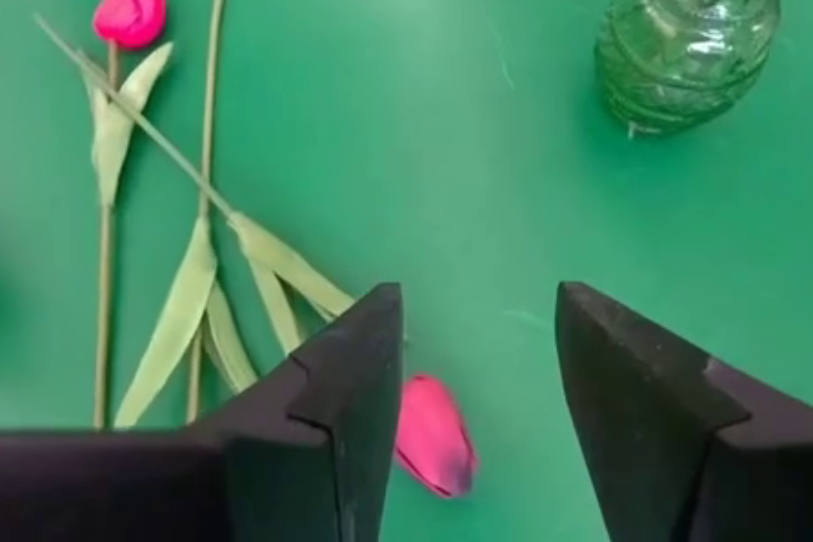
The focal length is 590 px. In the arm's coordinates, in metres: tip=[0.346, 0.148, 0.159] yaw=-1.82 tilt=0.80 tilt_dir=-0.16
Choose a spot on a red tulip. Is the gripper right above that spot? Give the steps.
Red tulip: pixel (433, 444)
Where the gripper would land: (485, 409)
Error right in the picture ≈ -0.020 m
Error up in the picture ≈ -0.016 m
Picture right, in the arm's axes = (cos(yaw), sin(yaw)) = (cos(-1.82), sin(-1.82)) = (-0.247, -0.969)
Picture up, in the arm's axes = (-sin(yaw), cos(yaw)) = (0.969, -0.247)
Move = error right × picture right + error up × picture up = -0.020 × (-0.247, -0.969) + (-0.016) × (0.969, -0.247) = (-0.011, 0.023) m
Target = tip + move = (0.346, 0.148) + (-0.011, 0.023) = (0.335, 0.171) m
Length of the move = √((-0.011)² + 0.023²) = 0.025 m
Lined up (within 0.02 m)? 0.025 ≥ 0.02, so no
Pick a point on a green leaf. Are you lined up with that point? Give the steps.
Green leaf: pixel (186, 302)
Where the gripper would land: (485, 409)
Error right in the picture ≈ -0.131 m
Error up in the picture ≈ 0.044 m
Picture right, in the arm's axes = (cos(yaw), sin(yaw)) = (cos(-1.82), sin(-1.82)) = (-0.247, -0.969)
Picture up, in the arm's axes = (-sin(yaw), cos(yaw)) = (0.969, -0.247)
Move = error right × picture right + error up × picture up = -0.131 × (-0.247, -0.969) + 0.044 × (0.969, -0.247) = (0.075, 0.116) m
Target = tip + move = (0.346, 0.148) + (0.075, 0.116) = (0.421, 0.264) m
Length of the move = √(0.075² + 0.116²) = 0.138 m
Lined up (within 0.02 m)? 0.138 ≥ 0.02, so no
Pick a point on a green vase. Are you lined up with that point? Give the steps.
Green vase: pixel (692, 15)
Where the gripper would land: (485, 409)
Error right in the picture ≈ 0.089 m
Error up in the picture ≈ 0.140 m
Picture right, in the arm's axes = (cos(yaw), sin(yaw)) = (cos(-1.82), sin(-1.82)) = (-0.247, -0.969)
Picture up, in the arm's axes = (-sin(yaw), cos(yaw)) = (0.969, -0.247)
Move = error right × picture right + error up × picture up = 0.089 × (-0.247, -0.969) + 0.140 × (0.969, -0.247) = (0.114, -0.121) m
Target = tip + move = (0.346, 0.148) + (0.114, -0.121) = (0.460, 0.027) m
Length of the move = √(0.114² + (-0.121)²) = 0.166 m
Lined up (within 0.02 m)? 0.166 ≥ 0.02, so no
